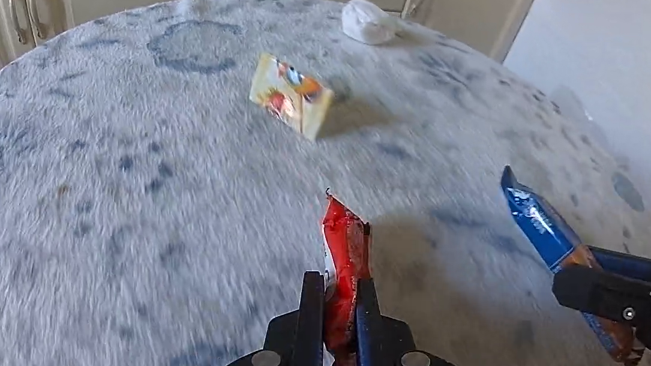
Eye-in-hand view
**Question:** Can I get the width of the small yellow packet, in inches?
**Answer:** 0.9 inches

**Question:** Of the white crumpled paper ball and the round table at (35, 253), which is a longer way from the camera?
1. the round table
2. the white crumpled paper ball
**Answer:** 2

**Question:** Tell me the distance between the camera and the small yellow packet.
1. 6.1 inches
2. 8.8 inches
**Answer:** 1

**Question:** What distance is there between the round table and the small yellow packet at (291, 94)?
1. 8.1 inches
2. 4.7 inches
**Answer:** 2

